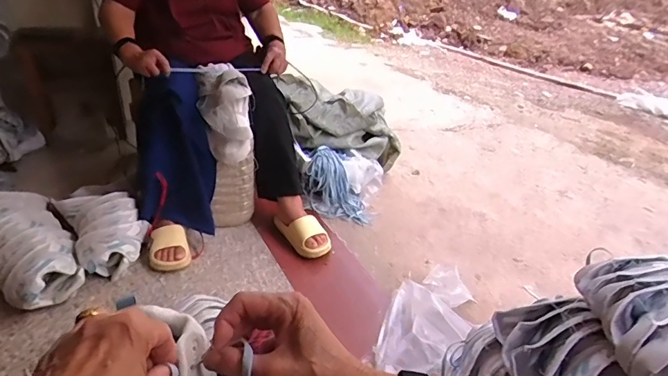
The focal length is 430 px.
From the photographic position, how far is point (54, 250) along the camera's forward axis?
993 mm

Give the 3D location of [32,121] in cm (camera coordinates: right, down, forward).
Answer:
(-117.9, -25.8, 167.2)

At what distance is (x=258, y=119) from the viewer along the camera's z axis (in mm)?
1225

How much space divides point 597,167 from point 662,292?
1.874 meters

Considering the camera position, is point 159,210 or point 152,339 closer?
point 152,339

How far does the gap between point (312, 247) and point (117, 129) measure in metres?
1.060

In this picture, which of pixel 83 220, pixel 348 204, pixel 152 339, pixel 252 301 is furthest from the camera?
pixel 348 204

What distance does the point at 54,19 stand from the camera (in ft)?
5.965

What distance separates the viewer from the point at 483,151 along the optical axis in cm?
229.8

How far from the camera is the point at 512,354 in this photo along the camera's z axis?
2.310 feet

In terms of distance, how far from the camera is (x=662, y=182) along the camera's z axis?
91.17 inches

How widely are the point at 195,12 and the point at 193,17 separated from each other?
1.8 cm

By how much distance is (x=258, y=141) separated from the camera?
1246 mm

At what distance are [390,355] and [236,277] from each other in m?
0.446

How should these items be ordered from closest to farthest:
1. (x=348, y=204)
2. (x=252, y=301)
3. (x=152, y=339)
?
(x=152, y=339) < (x=252, y=301) < (x=348, y=204)

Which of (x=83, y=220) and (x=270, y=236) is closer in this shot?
(x=83, y=220)

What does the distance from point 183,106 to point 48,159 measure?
33.53 inches

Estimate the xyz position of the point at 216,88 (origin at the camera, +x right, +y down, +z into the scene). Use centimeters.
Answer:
(-31.0, -26.1, 112.4)

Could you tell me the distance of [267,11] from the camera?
1.368 m

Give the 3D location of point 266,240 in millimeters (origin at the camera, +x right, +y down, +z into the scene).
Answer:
(-200, 157, 1269)

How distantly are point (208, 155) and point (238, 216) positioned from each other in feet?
0.799

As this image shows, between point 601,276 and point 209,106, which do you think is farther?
point 209,106

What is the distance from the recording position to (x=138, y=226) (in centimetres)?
112.4
